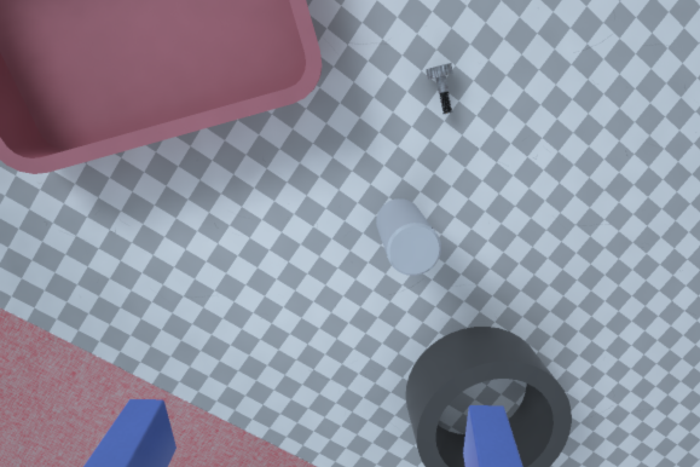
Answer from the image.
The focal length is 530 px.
> Do you know how far the fingertips are from point x=249, y=56? In cm, please. No need to be exact. Return JSON.
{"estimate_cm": 22}
> find the forward offset of the cylinder from the fingertips along the tool axis
In cm, please. No need to be exact. Return JSON.
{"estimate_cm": 15}
> Which one is less far from the gripper tips: point x=61, y=307 or the roll of tape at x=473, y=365? Return JSON.
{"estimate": "roll of tape"}
> Give the vertical distance between the gripper's pointing direction and the bolt in the hand-mounted camera view. In cm, please. No need to be exact. Return JSON. Count up as positive.
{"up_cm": 5}
